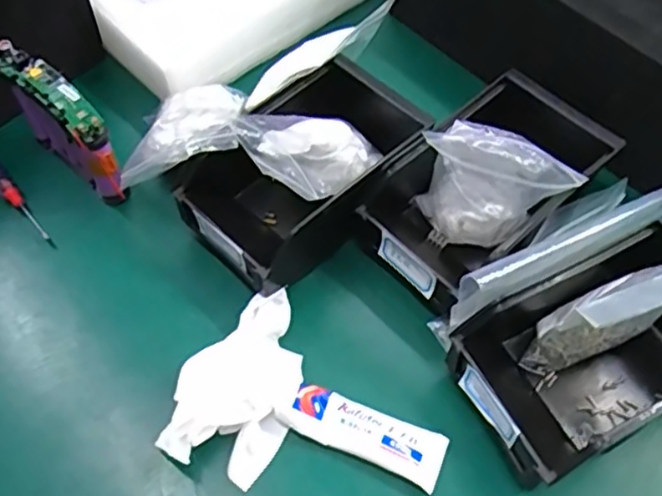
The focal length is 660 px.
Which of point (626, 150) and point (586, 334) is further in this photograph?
point (626, 150)

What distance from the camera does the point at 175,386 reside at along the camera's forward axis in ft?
1.428

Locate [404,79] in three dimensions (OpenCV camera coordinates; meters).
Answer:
(0.067, -0.153, 0.603)

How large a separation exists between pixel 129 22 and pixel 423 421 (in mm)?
434

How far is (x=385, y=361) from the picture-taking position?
47.5 centimetres

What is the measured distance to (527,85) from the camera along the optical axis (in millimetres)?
502

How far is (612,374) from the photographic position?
460 mm

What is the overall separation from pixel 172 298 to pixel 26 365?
109 mm

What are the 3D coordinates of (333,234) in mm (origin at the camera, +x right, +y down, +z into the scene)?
(2, -10, 486)

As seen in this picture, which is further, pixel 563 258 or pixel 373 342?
pixel 373 342

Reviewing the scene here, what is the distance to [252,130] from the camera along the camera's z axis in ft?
1.489

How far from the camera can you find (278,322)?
46.1 centimetres

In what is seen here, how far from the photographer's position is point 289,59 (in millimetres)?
575

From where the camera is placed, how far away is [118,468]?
16.55 inches

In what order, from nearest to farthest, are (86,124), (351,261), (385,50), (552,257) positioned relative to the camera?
(552,257) < (86,124) < (351,261) < (385,50)

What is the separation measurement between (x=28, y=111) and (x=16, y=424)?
24.9 centimetres

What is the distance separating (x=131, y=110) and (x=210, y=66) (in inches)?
4.01

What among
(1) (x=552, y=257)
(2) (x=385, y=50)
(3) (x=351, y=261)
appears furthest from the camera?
(2) (x=385, y=50)

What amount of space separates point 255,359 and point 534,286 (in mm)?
188

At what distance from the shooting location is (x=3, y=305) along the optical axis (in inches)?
19.27

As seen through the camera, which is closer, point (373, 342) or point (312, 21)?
point (373, 342)

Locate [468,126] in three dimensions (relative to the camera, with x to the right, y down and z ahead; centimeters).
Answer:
(9.4, -8.3, 45.4)

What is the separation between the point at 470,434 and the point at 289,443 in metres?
0.120
